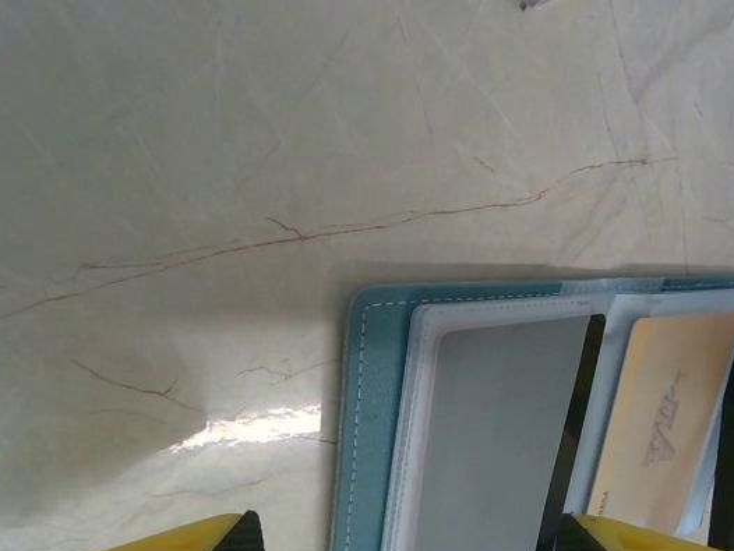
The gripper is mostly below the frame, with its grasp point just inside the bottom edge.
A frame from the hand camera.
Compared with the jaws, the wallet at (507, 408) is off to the right.
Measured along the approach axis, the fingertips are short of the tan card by 7.8 centimeters.
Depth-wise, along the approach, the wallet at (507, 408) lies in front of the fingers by 4.7 centimeters.
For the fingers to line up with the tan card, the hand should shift 8.3 centimeters to the right.
